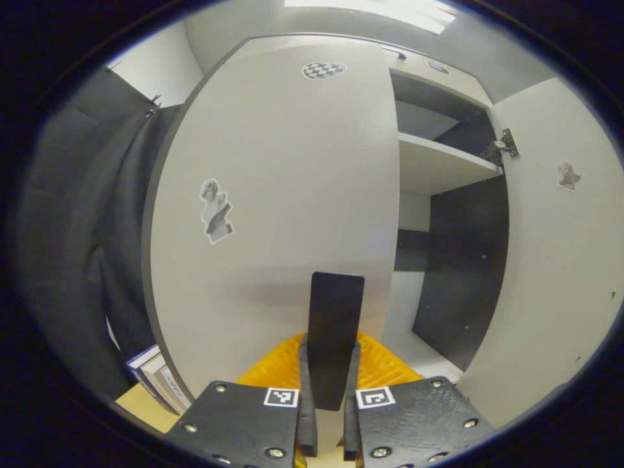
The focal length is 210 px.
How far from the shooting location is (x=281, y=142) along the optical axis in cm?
16.3

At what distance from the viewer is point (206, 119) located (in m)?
0.161

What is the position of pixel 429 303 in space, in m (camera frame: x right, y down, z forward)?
(0.306, 0.206, 0.452)

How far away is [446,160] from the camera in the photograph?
0.258 meters

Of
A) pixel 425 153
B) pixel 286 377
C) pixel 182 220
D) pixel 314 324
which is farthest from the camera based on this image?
pixel 425 153

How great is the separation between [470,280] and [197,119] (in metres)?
0.539

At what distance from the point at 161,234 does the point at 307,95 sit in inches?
8.09

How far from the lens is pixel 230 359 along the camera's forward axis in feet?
0.501

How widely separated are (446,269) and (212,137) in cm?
53.1

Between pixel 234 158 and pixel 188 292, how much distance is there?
0.138m

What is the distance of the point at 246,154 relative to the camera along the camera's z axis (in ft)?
0.530

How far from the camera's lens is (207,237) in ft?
0.512

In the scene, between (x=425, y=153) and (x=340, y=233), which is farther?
(x=425, y=153)

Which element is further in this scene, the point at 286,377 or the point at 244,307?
the point at 244,307

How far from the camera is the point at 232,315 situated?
15.5cm

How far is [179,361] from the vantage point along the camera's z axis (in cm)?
14.8

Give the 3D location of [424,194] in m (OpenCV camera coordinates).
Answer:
(0.294, -0.119, 0.479)

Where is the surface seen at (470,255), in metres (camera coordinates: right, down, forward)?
(0.333, 0.050, 0.342)

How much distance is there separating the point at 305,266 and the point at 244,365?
0.129 metres

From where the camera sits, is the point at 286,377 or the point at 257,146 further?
the point at 257,146

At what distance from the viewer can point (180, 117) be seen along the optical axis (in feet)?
0.514

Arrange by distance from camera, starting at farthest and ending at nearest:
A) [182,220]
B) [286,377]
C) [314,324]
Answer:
[182,220], [314,324], [286,377]

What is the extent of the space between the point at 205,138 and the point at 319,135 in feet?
0.356
